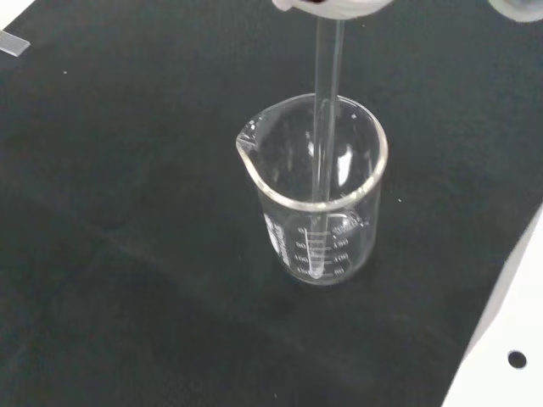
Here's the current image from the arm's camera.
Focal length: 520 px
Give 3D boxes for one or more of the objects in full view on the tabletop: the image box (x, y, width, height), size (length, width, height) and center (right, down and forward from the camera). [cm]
clear glass beaker: [237, 94, 151, 191], [6.8, 6.5, 9.8], [2.6, -0.1, 28.8] cm

